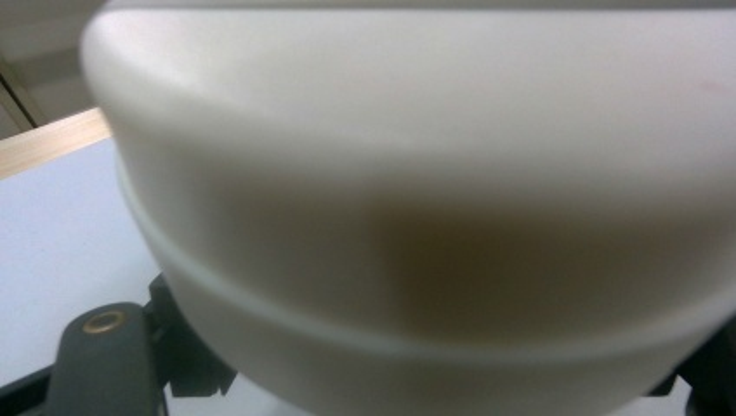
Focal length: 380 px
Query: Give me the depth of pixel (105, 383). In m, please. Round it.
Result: 0.05 m
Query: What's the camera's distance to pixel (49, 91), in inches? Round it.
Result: 42 in
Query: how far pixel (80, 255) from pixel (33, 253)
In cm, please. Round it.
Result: 2 cm
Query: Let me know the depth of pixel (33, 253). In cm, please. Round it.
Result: 16 cm
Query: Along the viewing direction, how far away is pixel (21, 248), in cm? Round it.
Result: 17 cm
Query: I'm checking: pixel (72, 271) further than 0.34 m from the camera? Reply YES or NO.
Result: NO
